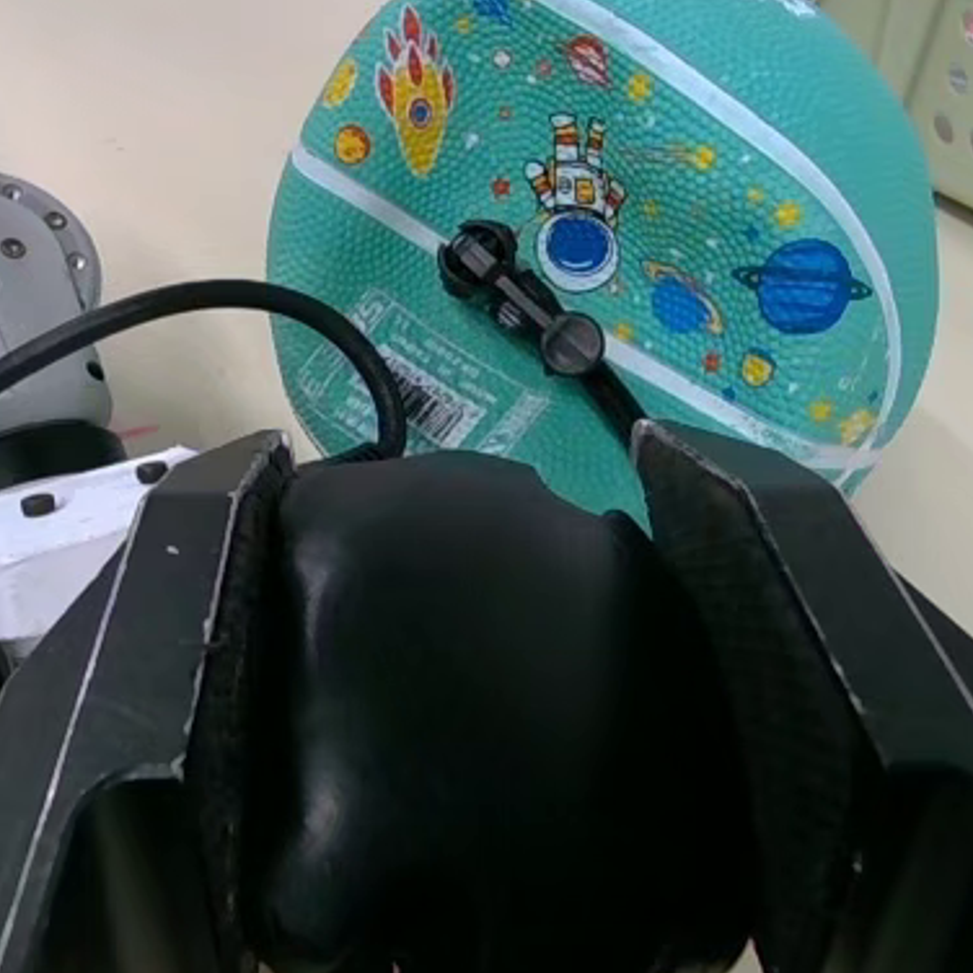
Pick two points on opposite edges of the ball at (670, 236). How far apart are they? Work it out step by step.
Actual size ≈ 16.0 cm
Endpoints: (311, 111), (934, 328)
Apparent size = sqrt((934 - 311)^2 + (328 - 111)^2) = 660 px
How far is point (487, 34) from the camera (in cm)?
22.8
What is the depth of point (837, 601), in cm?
6.5
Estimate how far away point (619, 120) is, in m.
0.216
